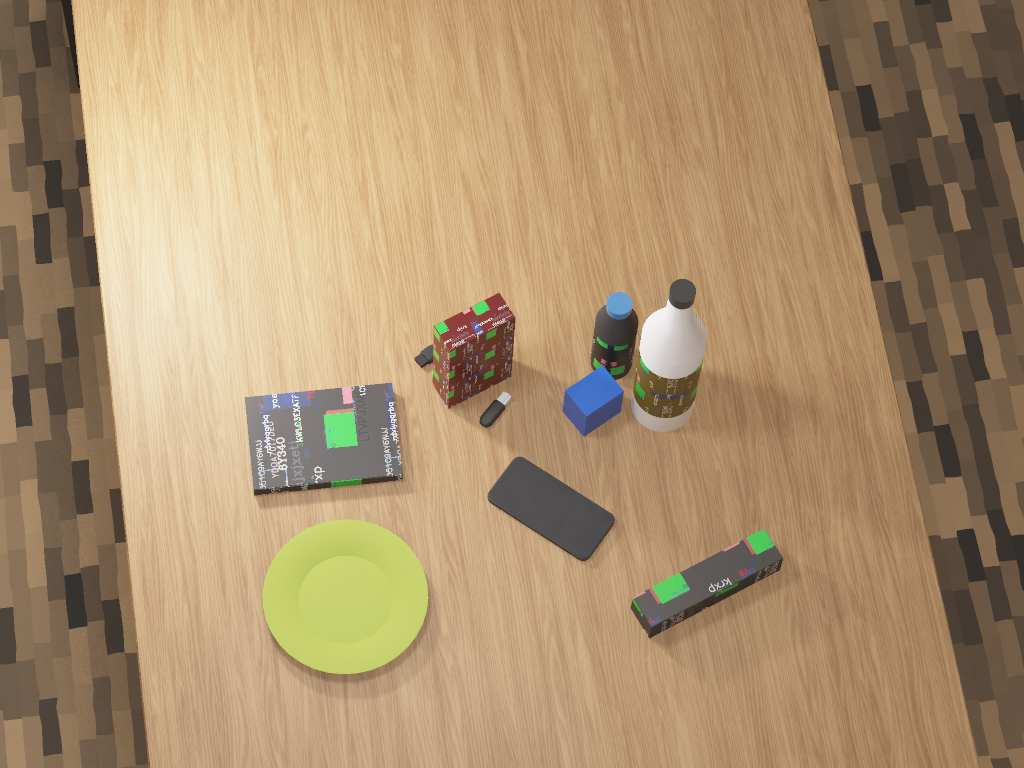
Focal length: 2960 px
The range from the camera to the block near (593, 401) is 11.6 feet.
Measured in 3D, the distance from the block near (593, 401) to the plug near (425, 356) is 0.7 feet.
The plate near (345, 596) sits 11.4 feet from the camera.
As far as I can tell, the plug near (425, 356) is 11.8 feet from the camera.
